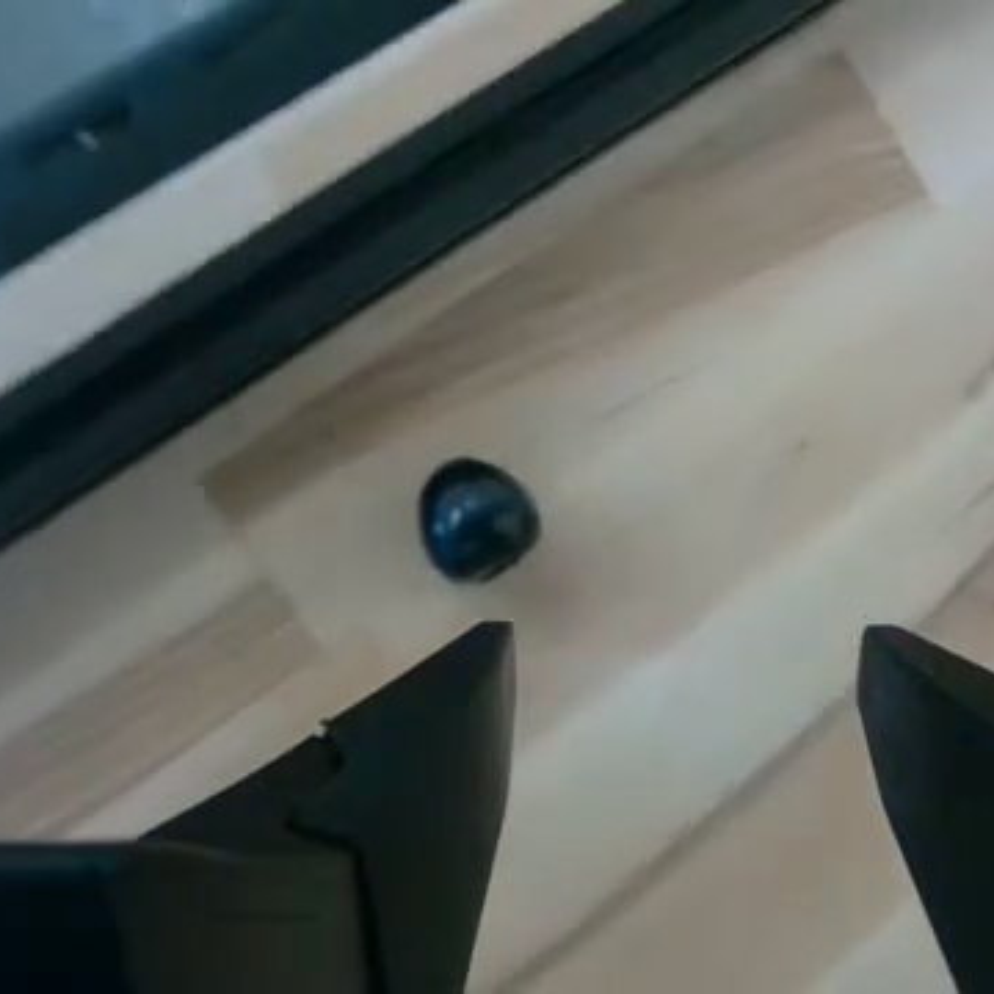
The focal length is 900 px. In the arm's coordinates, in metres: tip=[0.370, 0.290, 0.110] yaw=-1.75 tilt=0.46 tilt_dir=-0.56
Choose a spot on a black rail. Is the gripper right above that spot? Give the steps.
Black rail: at (271, 277)
Spot straight below the gripper: (577, 620)
Error right in the image ~ -0.068 m
Error up in the image ~ 0.075 m
Image right, in the arm's axes = (cos(yaw), sin(yaw)) = (cos(-1.75), sin(-1.75)) = (-0.178, -0.984)
Image up, in the arm's axes = (-sin(yaw), cos(yaw)) = (0.984, -0.178)
Move = error right * image right + error up * image up = -0.068 * (-0.178, -0.984) + 0.075 * (0.984, -0.178) = (0.086, 0.054) m
Target = tip + move = (0.370, 0.290) + (0.086, 0.054) = (0.456, 0.344) m
Distance to move = sqrt(0.086**2 + 0.054**2) = 0.102 m
Lined up (within 0.02 m)? 0.102 >= 0.02, so no
